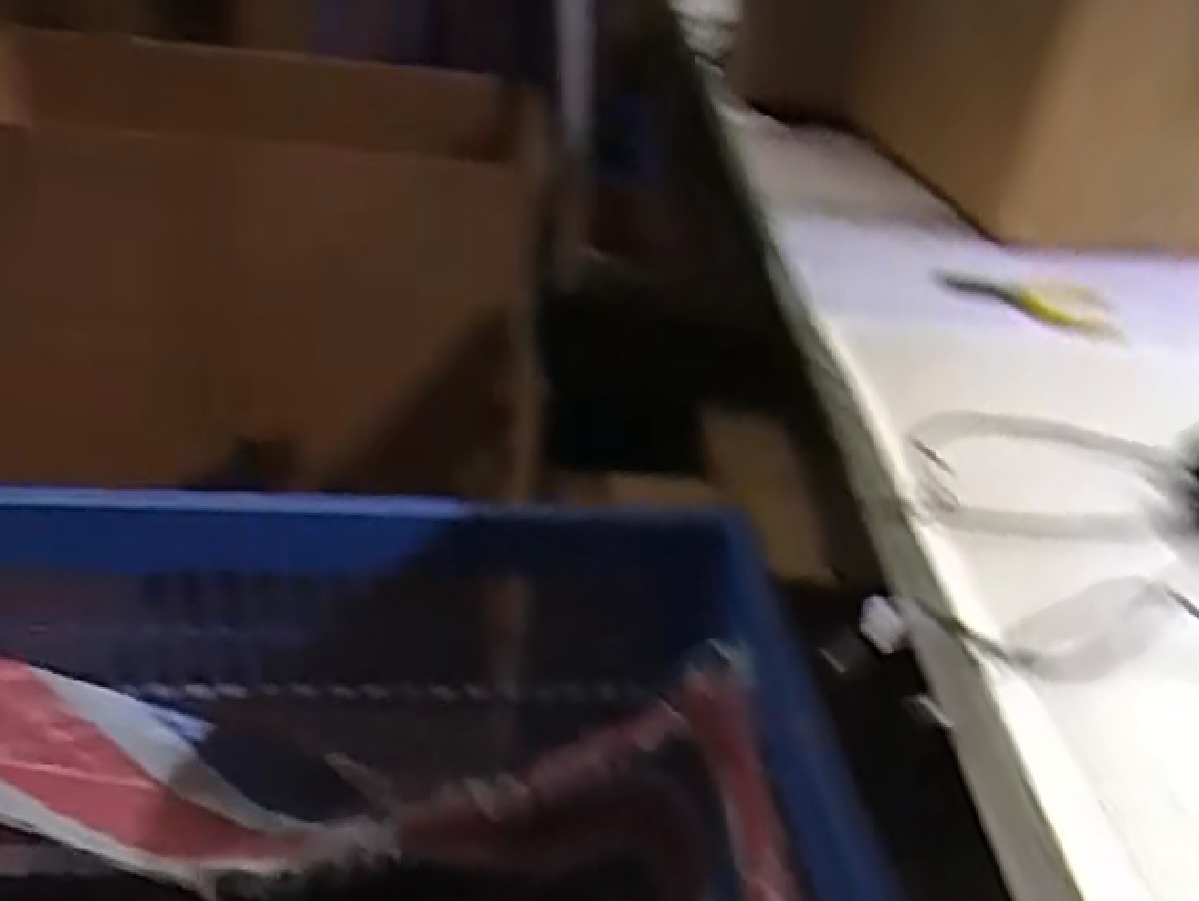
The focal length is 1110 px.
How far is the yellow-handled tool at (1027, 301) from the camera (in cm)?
80.5
